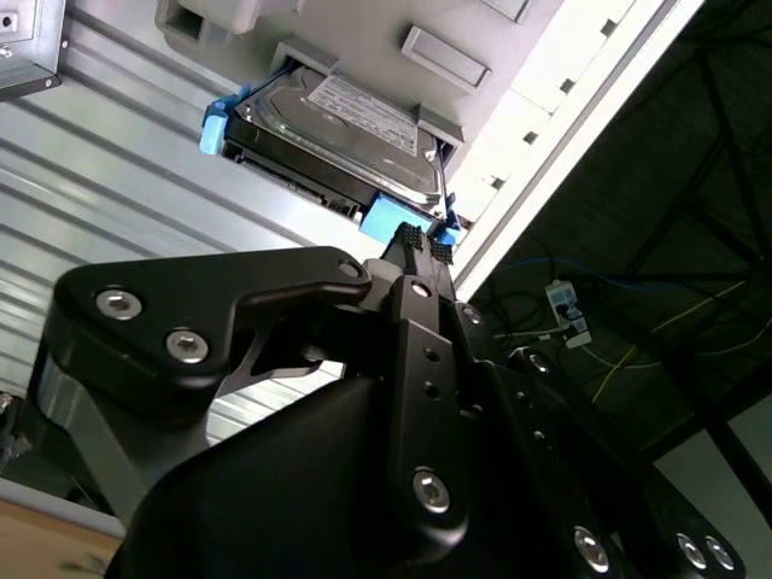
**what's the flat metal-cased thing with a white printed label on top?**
A hard drive

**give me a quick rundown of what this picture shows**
A black robot gripper is reaching toward a hard drive in a blue-ended caddy inside an open metal computer case, with cables in the dark area to the right.

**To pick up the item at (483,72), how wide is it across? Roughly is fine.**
Approximately 18 millimetres.

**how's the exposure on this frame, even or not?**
Uneven, the metal panels are bright while the right side is very dark.

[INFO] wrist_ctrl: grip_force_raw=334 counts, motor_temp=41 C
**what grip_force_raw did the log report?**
334 counts

